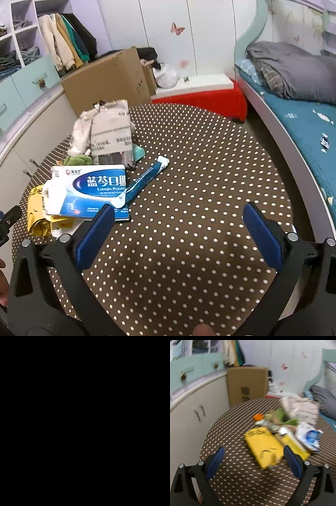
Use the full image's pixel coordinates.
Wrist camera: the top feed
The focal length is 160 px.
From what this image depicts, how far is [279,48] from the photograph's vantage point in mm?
788

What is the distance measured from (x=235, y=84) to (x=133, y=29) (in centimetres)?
105.6

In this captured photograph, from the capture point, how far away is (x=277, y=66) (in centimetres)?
68.3

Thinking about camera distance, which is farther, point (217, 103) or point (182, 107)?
point (217, 103)

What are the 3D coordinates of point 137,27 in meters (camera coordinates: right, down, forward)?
(-0.295, -1.224, 0.971)

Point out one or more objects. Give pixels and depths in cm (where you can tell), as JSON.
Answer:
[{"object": "blue-and-white medicine box", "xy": [92, 191], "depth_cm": 20.9}, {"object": "red bench", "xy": [203, 100], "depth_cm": 118.2}, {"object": "bed", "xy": [333, 144]}, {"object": "yellow packet", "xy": [39, 214]}, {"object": "newspaper bag", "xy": [110, 135], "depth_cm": 24.1}, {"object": "blue wrapper strip", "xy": [147, 178], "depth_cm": 22.7}]

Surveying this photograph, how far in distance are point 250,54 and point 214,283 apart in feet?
5.059

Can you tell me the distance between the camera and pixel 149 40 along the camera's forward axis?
42.52 inches

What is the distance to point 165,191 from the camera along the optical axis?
218 mm

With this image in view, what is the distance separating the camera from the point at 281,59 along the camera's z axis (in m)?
0.678

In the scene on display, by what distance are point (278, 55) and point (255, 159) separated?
1.148m

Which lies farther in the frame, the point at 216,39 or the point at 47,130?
the point at 216,39

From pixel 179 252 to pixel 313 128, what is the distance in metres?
0.915

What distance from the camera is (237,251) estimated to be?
145 mm

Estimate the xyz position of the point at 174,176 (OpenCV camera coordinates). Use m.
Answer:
(0.010, 0.012, 0.232)

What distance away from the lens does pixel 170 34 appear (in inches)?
40.58

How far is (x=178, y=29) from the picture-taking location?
988mm

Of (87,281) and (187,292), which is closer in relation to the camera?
(187,292)
